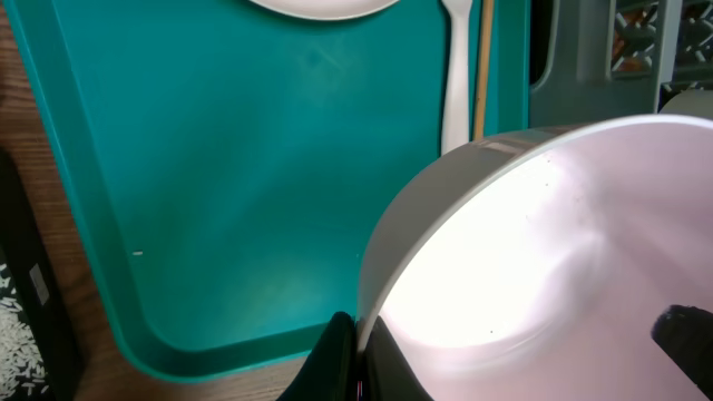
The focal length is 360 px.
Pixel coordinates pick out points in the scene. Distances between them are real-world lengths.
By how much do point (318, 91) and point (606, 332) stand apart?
0.198 m

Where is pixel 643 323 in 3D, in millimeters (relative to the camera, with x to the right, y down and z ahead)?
(98, 42, 123)

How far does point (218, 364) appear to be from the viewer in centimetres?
25.6

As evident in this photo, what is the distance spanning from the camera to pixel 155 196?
0.227 m

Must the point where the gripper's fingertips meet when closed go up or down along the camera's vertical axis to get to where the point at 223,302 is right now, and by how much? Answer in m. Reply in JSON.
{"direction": "down", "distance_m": 0.038}

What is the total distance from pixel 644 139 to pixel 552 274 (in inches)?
2.44

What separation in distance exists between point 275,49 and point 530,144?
0.638 feet

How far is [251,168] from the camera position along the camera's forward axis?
0.238 metres

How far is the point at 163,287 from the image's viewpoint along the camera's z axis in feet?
0.794

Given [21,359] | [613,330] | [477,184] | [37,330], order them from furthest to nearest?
[21,359]
[37,330]
[613,330]
[477,184]

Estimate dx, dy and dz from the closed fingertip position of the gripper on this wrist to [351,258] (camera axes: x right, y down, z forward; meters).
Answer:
(-0.004, 0.009, 0.177)

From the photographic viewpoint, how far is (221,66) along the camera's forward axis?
0.218 meters

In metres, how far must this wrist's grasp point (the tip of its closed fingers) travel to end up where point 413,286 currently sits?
0.032

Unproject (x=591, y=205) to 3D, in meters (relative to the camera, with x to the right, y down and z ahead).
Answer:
(0.079, 0.001, 0.122)

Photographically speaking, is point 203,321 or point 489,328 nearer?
point 489,328

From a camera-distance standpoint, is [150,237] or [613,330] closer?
[613,330]

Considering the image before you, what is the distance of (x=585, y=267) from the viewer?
0.431 feet

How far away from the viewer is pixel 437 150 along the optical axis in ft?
0.878

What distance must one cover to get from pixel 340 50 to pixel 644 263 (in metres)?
0.196

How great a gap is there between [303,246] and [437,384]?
0.151m

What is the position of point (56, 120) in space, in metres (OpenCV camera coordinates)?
(-0.163, -0.044, 0.194)

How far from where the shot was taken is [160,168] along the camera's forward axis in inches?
8.81

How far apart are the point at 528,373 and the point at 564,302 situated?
30 millimetres

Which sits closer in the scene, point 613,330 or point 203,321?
point 613,330

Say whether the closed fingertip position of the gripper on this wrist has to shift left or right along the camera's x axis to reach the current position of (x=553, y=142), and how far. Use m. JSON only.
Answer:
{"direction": "right", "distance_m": 0.037}

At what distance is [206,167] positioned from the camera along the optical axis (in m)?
0.230

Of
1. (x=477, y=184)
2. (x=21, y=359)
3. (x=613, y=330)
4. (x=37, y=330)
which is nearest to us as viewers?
(x=477, y=184)
